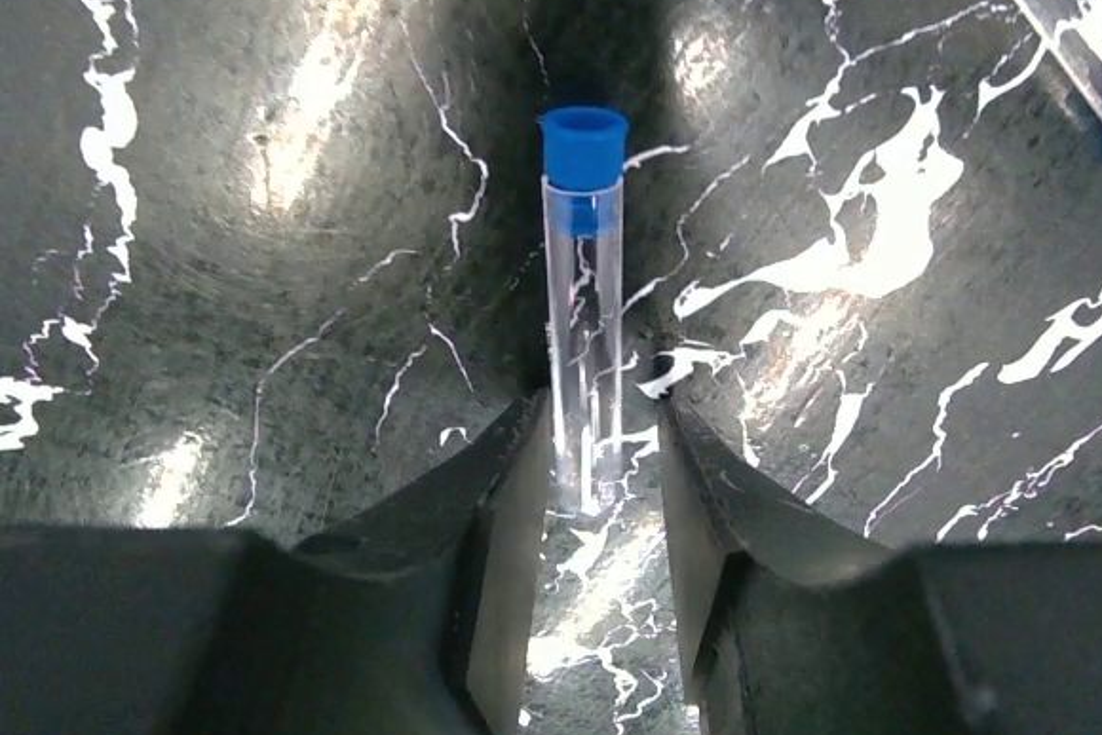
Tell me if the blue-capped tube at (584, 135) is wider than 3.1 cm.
Nope

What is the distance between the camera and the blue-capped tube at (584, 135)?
11.0 cm

